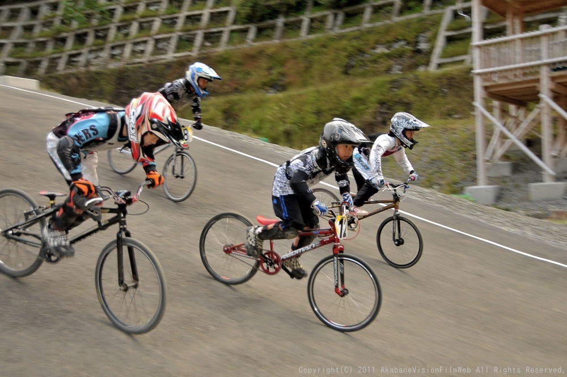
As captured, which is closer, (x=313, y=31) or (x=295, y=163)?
(x=295, y=163)

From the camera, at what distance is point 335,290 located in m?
5.81

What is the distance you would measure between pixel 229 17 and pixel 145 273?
24.9 meters

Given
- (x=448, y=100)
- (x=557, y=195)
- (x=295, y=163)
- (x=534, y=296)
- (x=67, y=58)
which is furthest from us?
(x=67, y=58)

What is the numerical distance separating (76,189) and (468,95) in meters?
17.0

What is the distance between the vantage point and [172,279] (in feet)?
21.6

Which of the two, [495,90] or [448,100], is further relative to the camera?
[448,100]

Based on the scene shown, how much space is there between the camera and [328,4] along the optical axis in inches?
1003

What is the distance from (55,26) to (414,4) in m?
20.6

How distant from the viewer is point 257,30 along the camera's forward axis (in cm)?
2709

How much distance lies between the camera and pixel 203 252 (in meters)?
6.87

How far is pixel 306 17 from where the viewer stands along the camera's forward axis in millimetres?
25984

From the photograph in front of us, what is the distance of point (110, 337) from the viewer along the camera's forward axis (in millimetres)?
5094

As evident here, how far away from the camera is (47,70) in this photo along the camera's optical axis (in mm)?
29766

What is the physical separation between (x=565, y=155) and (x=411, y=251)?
389 inches

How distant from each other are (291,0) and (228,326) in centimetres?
2331

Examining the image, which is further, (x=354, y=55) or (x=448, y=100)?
(x=354, y=55)

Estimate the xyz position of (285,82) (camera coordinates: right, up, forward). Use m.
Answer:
(0.09, 4.74, 24.17)

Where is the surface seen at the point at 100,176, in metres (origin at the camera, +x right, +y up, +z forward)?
(-3.51, 0.22, 10.39)

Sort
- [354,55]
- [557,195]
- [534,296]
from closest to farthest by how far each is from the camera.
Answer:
[534,296] → [557,195] → [354,55]

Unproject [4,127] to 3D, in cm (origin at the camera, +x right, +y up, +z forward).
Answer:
(-634, 139, 1234)

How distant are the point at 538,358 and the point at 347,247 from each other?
3.54 m

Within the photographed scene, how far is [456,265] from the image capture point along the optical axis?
8.84 m
